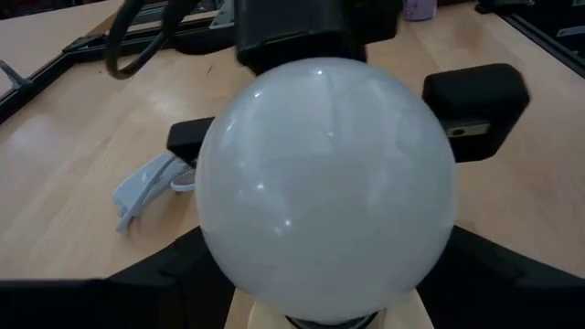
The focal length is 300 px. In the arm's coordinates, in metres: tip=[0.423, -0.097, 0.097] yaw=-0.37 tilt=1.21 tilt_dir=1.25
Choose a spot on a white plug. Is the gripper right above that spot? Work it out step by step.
White plug: pixel (143, 184)
Where the gripper would land: (322, 218)
Error right in the image ≈ -0.148 m
Error up in the image ≈ 0.109 m
Image right, in the arm's axes = (cos(yaw), sin(yaw)) = (cos(-0.37), sin(-0.37)) = (0.932, -0.362)
Image up, in the arm's axes = (-sin(yaw), cos(yaw)) = (0.362, 0.932)
Move = error right × image right + error up × image up = -0.148 × (0.932, -0.362) + 0.109 × (0.362, 0.932) = (-0.098, 0.155) m
Target = tip + move = (0.423, -0.097) + (-0.098, 0.155) = (0.325, 0.058) m
Length of the move = √((-0.098)² + 0.155²) = 0.183 m
Lined up (within 0.02 m)? 0.183 ≥ 0.02, so no
